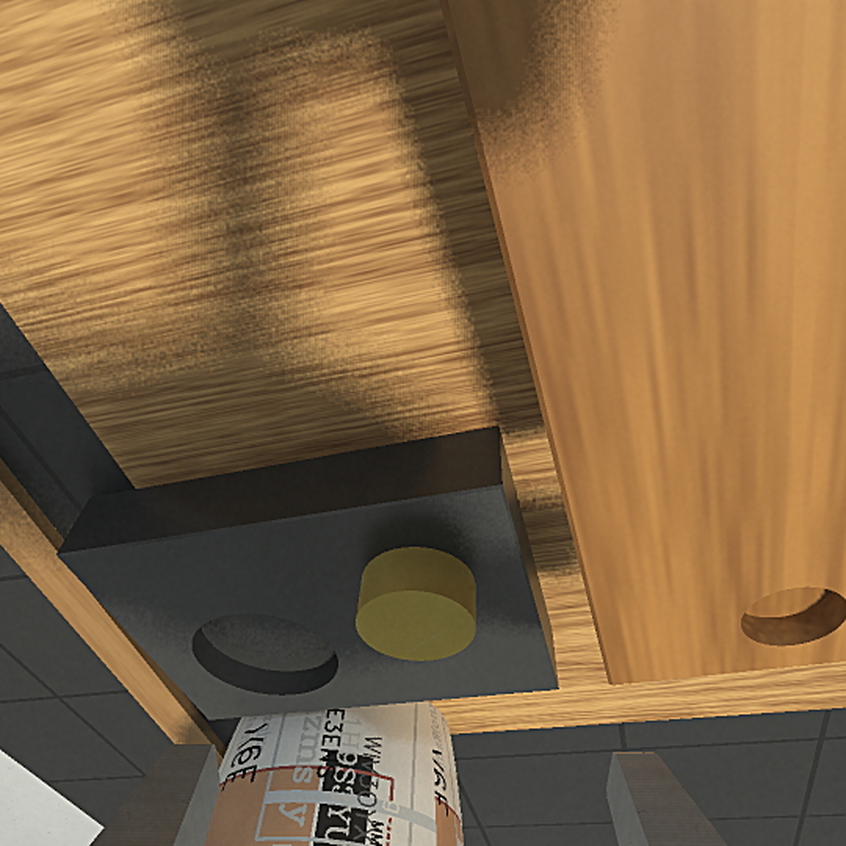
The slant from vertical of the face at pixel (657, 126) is 90 deg.
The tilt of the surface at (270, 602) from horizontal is 0 deg.
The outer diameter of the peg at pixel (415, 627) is 23 millimetres.
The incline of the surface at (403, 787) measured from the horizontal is 85 deg.
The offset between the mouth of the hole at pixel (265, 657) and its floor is 7 millimetres.
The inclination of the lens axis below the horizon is 51 deg.
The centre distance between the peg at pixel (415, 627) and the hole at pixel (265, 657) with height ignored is 47 millimetres.
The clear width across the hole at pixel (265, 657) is 35 millimetres.
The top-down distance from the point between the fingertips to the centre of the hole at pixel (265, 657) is 47 millimetres.
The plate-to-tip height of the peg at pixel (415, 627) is 10 millimetres.
